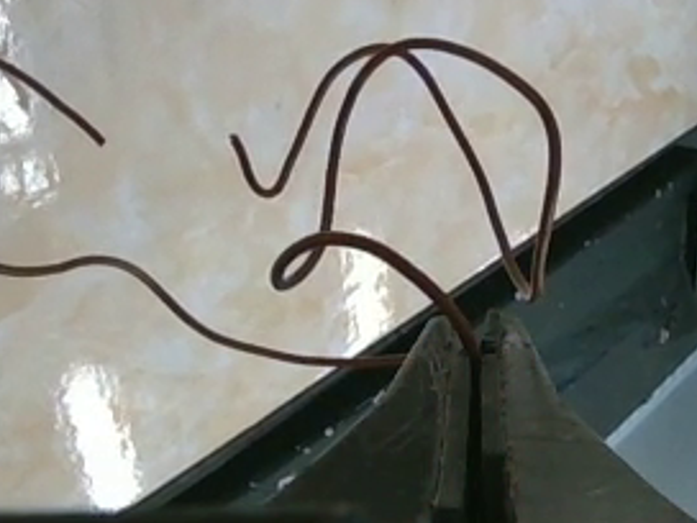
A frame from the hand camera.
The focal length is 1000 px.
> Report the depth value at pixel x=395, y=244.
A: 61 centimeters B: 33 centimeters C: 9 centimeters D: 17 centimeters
B
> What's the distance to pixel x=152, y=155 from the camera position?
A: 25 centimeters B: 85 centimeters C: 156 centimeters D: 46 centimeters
A
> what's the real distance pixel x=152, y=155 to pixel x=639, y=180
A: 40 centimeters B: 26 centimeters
B
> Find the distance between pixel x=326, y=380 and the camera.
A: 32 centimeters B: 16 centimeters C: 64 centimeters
A
